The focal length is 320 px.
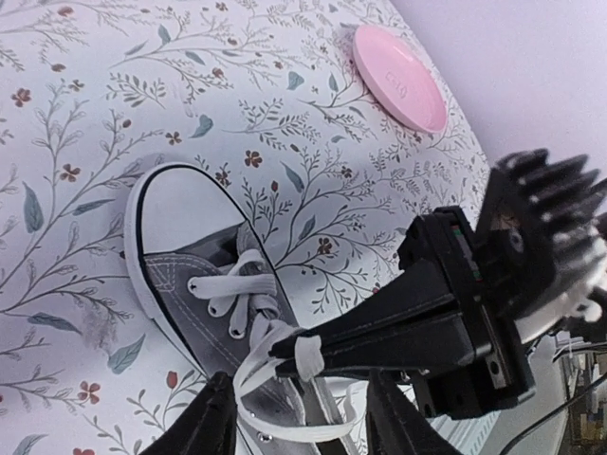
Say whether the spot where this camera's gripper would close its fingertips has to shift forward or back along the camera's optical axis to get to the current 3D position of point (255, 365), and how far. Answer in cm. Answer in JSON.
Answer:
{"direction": "forward", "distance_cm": 4.9}

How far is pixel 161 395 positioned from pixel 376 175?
0.969ft

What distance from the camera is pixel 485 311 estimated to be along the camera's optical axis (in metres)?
0.12

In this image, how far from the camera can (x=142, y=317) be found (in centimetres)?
18.0

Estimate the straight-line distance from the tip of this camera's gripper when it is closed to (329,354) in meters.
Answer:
0.03

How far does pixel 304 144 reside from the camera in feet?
0.99

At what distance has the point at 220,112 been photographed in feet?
0.85

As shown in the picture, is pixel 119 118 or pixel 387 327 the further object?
pixel 119 118

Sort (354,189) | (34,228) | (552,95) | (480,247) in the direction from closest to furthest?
(480,247) → (34,228) → (354,189) → (552,95)

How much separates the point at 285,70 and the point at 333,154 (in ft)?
0.35

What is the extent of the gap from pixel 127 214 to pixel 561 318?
9.94 inches

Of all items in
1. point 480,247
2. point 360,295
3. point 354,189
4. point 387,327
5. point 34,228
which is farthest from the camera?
point 354,189

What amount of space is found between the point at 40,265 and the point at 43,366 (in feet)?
0.20

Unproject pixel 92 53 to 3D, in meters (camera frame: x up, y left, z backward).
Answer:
(0.141, 0.173, -0.205)

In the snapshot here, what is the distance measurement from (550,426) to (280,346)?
0.82 m

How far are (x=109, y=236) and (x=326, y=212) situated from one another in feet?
0.60

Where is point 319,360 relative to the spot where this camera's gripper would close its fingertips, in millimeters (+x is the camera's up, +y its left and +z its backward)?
(-3, -7, -27)

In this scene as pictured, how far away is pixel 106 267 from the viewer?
6.94 inches

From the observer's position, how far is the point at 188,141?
0.771 feet

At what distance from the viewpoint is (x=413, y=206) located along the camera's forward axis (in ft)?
1.23

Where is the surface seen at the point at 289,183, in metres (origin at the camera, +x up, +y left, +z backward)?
(0.034, 0.009, -0.278)

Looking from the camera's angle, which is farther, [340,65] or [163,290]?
[340,65]

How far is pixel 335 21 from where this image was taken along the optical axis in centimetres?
42.5

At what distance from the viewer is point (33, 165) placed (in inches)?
6.39

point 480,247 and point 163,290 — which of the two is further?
point 163,290

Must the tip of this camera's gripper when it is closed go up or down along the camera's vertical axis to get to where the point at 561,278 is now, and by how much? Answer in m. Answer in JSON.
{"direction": "up", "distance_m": 0.040}

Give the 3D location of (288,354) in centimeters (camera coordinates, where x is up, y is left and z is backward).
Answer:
(-5.6, 0.5, -13.0)
